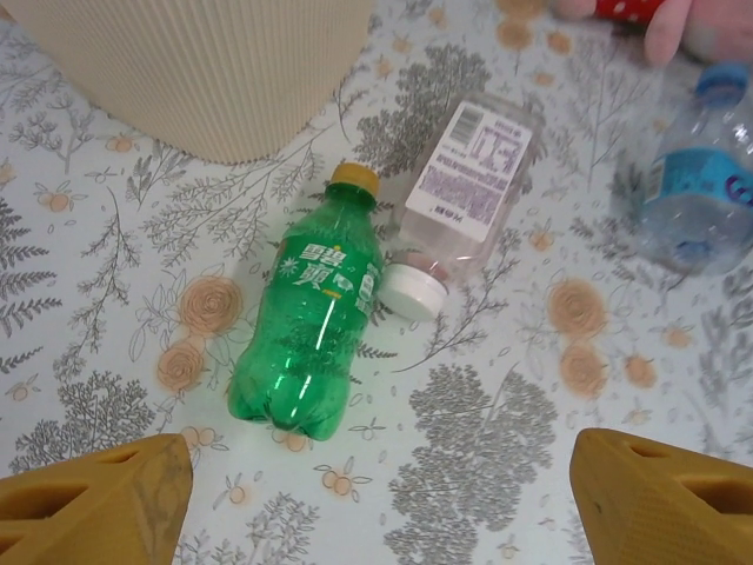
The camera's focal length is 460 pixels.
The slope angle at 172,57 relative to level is 86°.
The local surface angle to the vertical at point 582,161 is 90°.
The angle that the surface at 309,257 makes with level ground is 6°.
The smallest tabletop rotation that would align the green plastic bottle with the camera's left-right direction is 76°.
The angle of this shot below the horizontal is 70°.
